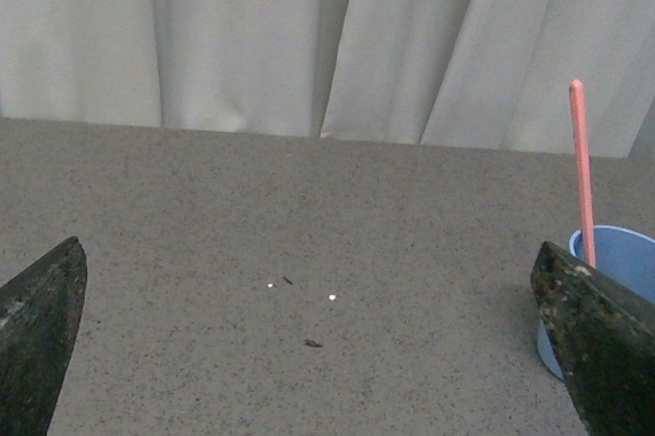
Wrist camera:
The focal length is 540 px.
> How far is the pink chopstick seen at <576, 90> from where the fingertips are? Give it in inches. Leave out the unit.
11.2
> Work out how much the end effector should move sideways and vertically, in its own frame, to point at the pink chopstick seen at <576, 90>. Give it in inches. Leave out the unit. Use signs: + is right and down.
7.1, 2.1
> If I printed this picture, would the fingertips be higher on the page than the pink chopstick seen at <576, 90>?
no
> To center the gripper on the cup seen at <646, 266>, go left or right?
right
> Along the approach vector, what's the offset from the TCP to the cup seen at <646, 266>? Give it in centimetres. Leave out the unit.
21.3
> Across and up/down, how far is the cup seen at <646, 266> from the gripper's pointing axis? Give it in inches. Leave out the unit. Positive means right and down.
10.6, 7.5
